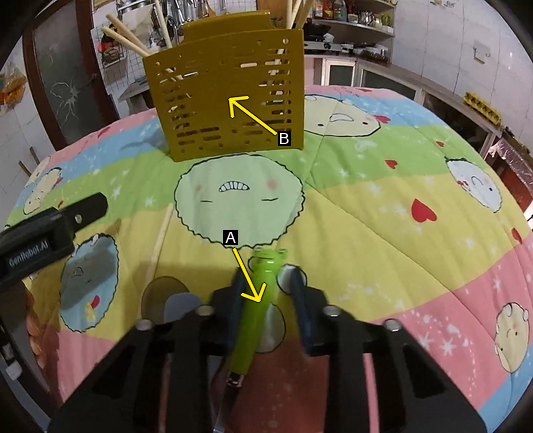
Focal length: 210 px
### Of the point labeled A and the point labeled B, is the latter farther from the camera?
Yes.

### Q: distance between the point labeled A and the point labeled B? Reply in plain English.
That's roughly 17.3 centimetres.

